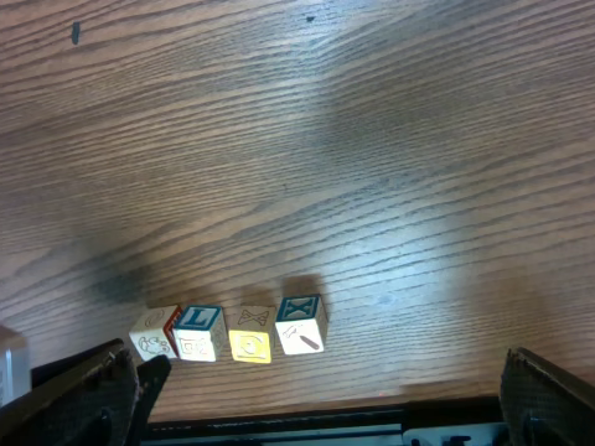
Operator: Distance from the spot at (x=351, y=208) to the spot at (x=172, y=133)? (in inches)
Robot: 5.0 in
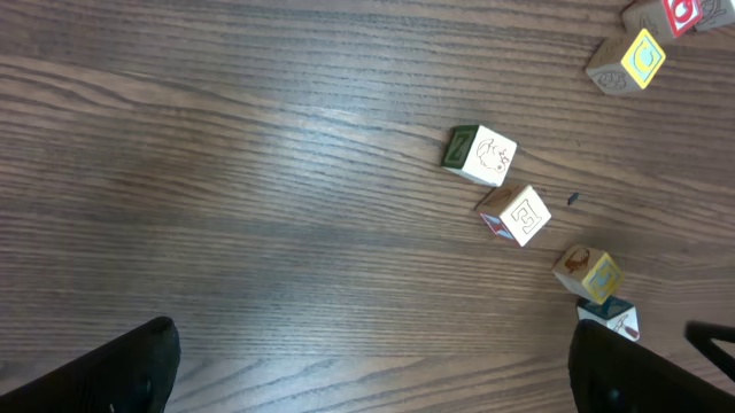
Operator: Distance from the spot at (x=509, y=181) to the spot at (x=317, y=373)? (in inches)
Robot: 7.6 in
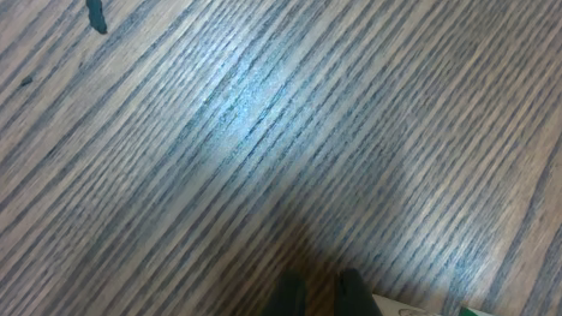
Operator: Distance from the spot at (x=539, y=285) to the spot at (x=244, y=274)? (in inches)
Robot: 3.6 in
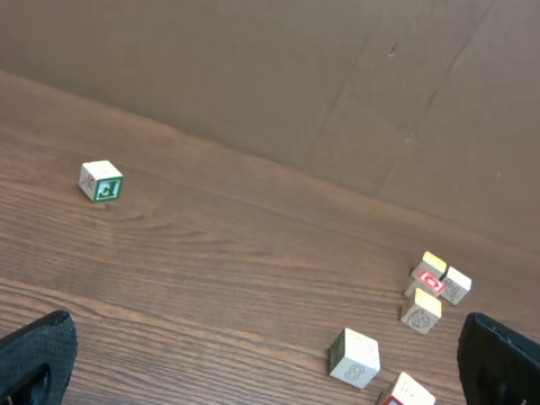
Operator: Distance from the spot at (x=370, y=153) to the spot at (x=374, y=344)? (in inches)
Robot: 15.6 in
